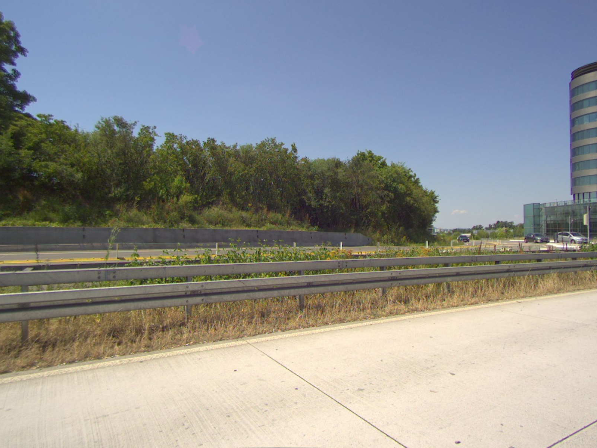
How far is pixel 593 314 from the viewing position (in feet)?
22.4

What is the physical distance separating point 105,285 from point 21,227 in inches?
558

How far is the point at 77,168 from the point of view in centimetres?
1868

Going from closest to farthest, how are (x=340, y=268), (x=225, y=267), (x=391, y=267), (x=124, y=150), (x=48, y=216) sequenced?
(x=225, y=267)
(x=391, y=267)
(x=340, y=268)
(x=48, y=216)
(x=124, y=150)

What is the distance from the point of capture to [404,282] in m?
7.85

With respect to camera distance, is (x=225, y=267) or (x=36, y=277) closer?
(x=36, y=277)

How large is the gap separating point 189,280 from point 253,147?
2303 cm

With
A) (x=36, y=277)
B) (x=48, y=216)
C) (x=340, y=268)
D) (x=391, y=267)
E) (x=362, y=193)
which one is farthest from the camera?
(x=362, y=193)

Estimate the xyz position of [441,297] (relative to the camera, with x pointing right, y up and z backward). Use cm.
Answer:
(300, -147, -781)

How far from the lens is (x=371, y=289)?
25.8 ft

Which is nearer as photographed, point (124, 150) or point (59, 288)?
point (59, 288)

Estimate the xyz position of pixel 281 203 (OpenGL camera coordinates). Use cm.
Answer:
(-139, 153, -2910)

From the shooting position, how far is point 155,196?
22073 millimetres

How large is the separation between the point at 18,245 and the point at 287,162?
17940 millimetres

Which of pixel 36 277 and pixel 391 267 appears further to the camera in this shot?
pixel 391 267

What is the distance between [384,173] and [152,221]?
25.7 metres

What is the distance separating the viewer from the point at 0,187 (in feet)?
58.3

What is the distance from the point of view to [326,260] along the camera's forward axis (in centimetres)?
670

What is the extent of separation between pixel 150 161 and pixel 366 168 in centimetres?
1928

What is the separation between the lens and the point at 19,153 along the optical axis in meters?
17.8

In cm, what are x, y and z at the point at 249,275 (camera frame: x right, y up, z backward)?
(-88, -90, -660)

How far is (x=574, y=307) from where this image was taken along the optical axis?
7.24m

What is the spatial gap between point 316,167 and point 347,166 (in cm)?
805
